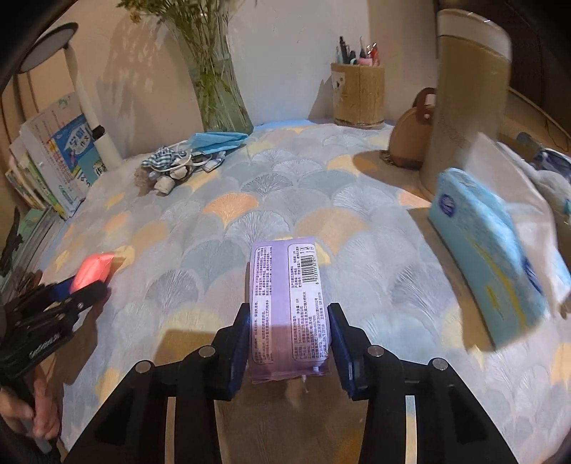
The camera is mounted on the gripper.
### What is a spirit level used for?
It is used to check whether a surface is level or upright.

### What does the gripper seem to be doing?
It seems to be picking up or putting down a purple packet on the table.

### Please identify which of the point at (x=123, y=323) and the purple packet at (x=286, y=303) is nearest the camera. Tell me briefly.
The purple packet at (x=286, y=303), it seems.

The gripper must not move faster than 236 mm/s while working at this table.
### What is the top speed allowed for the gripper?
The top speed allowed is 236 mm/s.

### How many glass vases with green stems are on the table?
One vase

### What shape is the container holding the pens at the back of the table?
It is shaped like a cylinder.

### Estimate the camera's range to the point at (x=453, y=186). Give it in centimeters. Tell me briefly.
Close to 11.8 cm.

